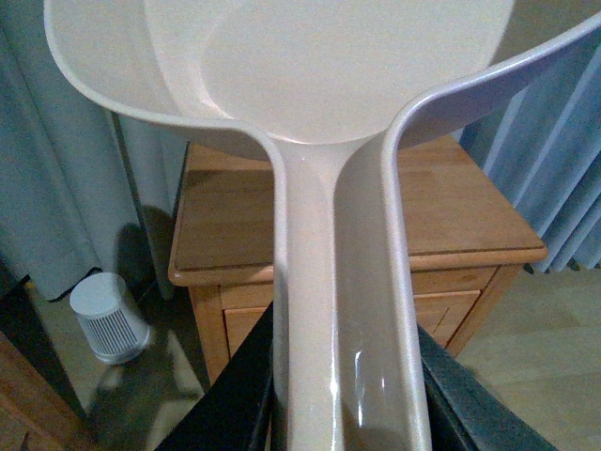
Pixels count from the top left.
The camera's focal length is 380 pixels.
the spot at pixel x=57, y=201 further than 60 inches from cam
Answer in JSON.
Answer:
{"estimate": false}
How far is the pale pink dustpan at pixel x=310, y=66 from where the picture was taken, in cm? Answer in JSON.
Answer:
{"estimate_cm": 17.1}
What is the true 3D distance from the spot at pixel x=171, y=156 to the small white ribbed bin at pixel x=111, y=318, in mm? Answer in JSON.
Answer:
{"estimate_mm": 339}
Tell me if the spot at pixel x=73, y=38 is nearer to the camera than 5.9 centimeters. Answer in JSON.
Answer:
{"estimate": false}
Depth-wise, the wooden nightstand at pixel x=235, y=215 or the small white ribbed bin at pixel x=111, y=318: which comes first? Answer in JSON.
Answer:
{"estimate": "wooden nightstand"}
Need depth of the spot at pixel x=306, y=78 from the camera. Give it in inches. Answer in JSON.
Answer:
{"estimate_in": 6.7}
